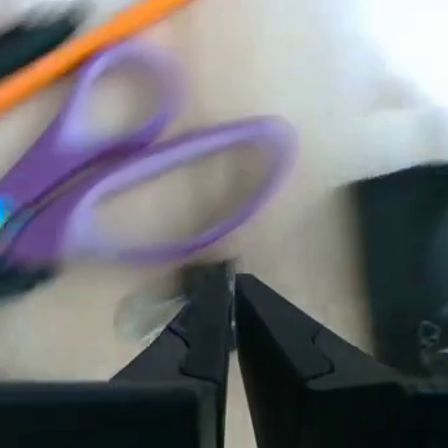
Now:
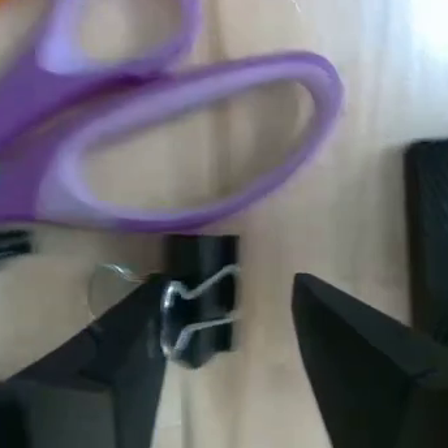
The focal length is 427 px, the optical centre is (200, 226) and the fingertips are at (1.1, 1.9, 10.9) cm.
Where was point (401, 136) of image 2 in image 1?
[345, 176]
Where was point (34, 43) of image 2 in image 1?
[56, 126]
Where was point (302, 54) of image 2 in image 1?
[259, 119]
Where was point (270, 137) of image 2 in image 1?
[238, 182]
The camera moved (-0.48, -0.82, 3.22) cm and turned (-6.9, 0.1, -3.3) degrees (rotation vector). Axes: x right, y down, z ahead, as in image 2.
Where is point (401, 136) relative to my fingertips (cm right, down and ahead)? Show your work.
In image 1: (345, 176)
Lens distortion: small
Corrected for the turn = (345, 176) rotated by (6.9, -0.1, 3.3) degrees = (351, 132)
Disparity in x = 351 - 401 = -50 px
Pixels from centre = 351 - 200 = 151 px
Depth = (focal length · move right - pixels from centre · move ahead) / disparity = (427 · (-0.48) - 151 · 3.22) / (-50) = (-204.96 - 486.22) / (-50) = -691.18 / (-50) = 13.8 cm
Right of the camera = (x - centre x) · depth / focal length = (401 - 200) · 13.8 / 427 = 6.5 cm
Down from the camera = (y - centre y) · depth / focal length = (136 - 226) · 13.8 / 427 = -2.9 cm
From the fingertips = (right, down, depth) - fingertips = (6.5, -2.9, 13.8) - (1.1, 1.9, 10.9) = (5.4, -4.8, 2.9) cm
Would the fingertips close on that exact spot? no
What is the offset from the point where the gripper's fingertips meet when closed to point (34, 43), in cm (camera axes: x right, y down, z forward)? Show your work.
In image 1: (56, 126)
Lens distortion: small
Corrected for the turn = (56, 126) rotated by (6.9, -0.1, 3.3) degrees = (57, 61)
Disparity in x = 57 - 34 = 23 px
Pixels from centre = 57 - 200 = -143 px
Depth = (focal length · move right - pixels from centre · move ahead) / disparity = (427 · (-0.48) - (-143) · 3.22) / 23 = (-204.96 - (-460.46)) / 23 = 255.5 / 23 = 11.1 cm
Right of the camera = (x - centre x) · depth / focal length = (34 - 200) · 11.1 / 427 = -4.3 cm
Down from the camera = (y - centre y) · depth / focal length = (43 - 226) · 11.1 / 427 = -4.8 cm
From the fingertips = (right, down, depth) - fingertips = (-4.3, -4.8, 11.1) - (1.1, 1.9, 10.9) = (-5.4, -6.7, 0.2) cm
Would the fingertips close on that exact spot? no
